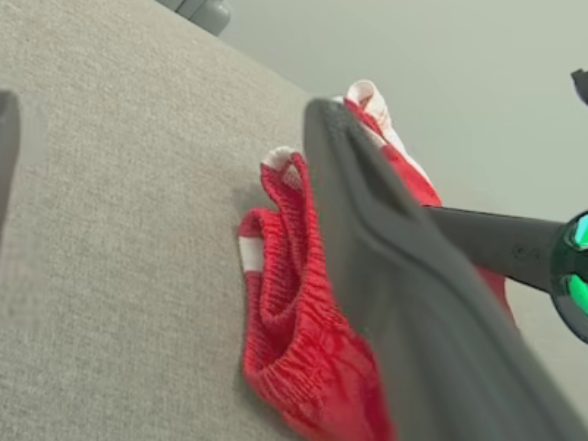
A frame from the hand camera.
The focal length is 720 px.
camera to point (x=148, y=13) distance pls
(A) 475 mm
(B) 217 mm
A
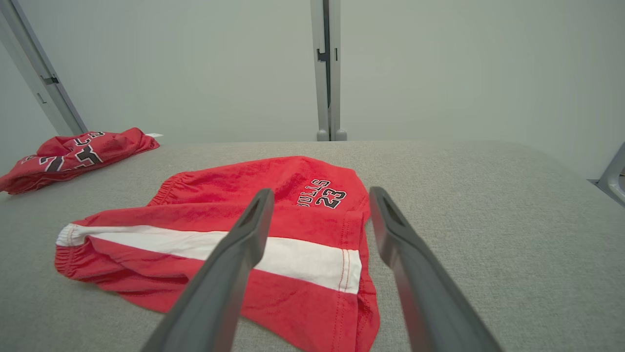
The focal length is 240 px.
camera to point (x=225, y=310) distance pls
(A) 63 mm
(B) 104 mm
A
